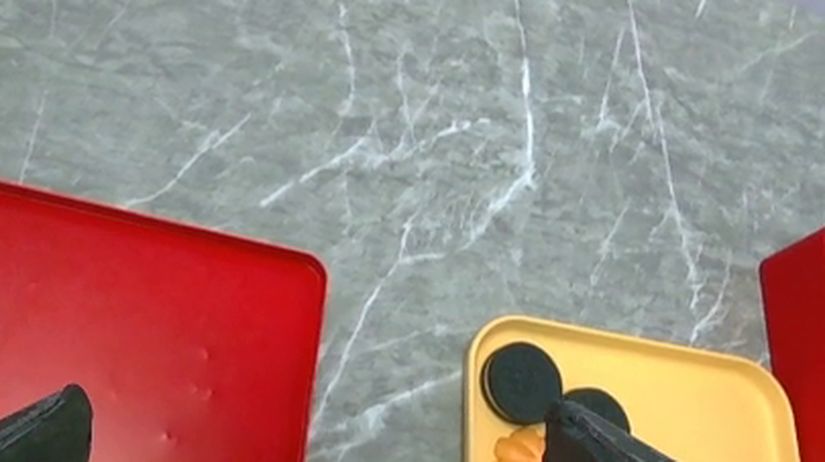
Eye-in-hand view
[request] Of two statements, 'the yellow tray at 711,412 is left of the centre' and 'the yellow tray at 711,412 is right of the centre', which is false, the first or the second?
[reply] the first
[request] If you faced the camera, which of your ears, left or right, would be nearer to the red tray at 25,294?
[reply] right
